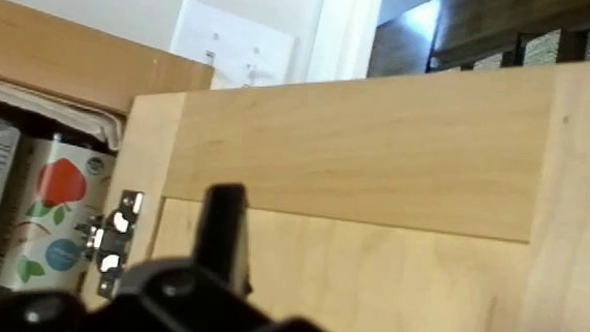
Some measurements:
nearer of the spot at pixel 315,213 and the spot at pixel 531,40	spot at pixel 315,213
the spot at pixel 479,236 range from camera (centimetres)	23.3
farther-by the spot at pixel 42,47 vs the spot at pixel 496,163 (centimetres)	19.1
